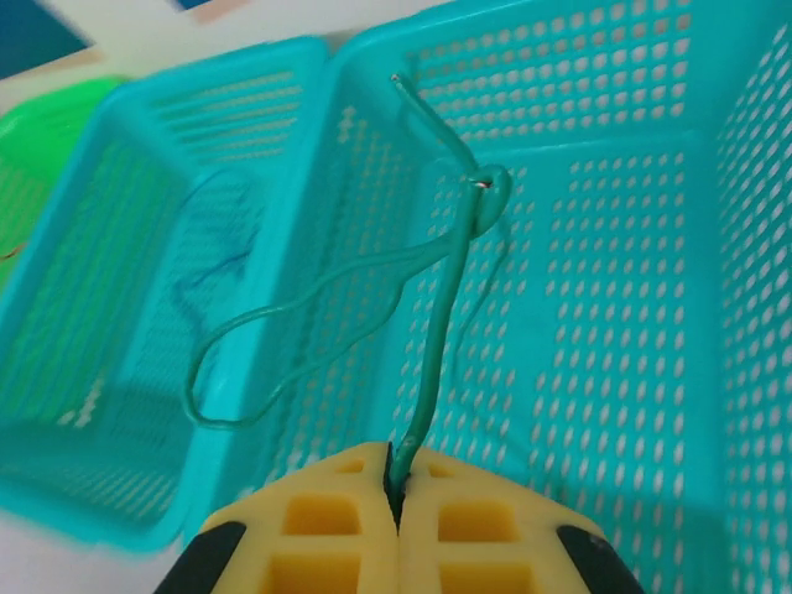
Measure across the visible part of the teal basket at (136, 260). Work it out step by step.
True size: about 34.6 cm
Edge pixels: (62, 530), (208, 61)
Size in pixels = sqrt((208 - 62)^2 + (530 - 61)^2) = 491 px
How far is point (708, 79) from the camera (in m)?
0.27
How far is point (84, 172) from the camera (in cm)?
42.8
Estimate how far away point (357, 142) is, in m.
0.33
